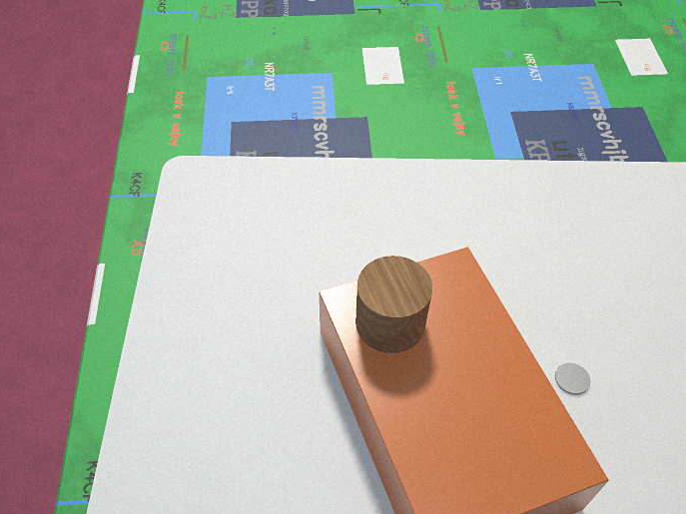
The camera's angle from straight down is 37 degrees.
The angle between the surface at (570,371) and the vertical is 90 degrees.
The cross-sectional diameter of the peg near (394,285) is 4.1 centimeters.
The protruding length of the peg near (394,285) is 3.8 centimeters.
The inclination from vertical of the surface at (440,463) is 90 degrees.
